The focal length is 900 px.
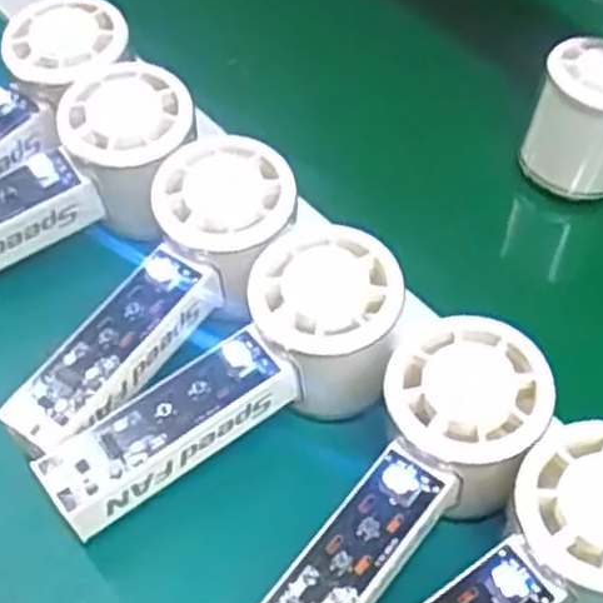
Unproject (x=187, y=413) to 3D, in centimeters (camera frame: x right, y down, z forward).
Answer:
(-4.1, 4.0, 32.2)

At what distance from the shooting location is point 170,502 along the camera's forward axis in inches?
13.41

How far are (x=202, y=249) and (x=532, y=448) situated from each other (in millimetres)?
145

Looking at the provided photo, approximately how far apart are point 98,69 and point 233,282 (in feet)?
0.391

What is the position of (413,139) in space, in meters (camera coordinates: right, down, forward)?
(0.149, -0.214, 1.219)

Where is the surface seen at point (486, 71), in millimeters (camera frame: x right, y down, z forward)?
(230, -284, 1145)

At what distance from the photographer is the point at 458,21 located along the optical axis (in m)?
1.095

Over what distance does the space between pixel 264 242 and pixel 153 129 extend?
0.071 m

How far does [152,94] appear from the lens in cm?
39.0

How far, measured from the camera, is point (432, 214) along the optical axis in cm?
129.6

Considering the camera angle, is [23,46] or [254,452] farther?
[23,46]

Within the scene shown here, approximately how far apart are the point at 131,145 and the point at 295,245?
84 millimetres

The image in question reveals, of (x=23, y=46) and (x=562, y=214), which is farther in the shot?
(x=562, y=214)

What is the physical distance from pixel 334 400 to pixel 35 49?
0.681 feet

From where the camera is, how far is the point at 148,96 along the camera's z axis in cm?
38.9

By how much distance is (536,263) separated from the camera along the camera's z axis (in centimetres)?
52.1

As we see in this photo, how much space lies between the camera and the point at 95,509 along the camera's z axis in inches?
12.47

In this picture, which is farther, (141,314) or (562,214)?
(562,214)

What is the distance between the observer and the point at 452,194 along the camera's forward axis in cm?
129.0

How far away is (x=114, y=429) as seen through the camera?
12.68 inches

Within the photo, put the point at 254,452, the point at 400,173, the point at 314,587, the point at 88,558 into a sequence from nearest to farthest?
the point at 314,587, the point at 88,558, the point at 254,452, the point at 400,173

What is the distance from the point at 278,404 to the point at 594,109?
21.7 centimetres

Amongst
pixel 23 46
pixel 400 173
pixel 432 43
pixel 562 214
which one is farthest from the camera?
pixel 400 173
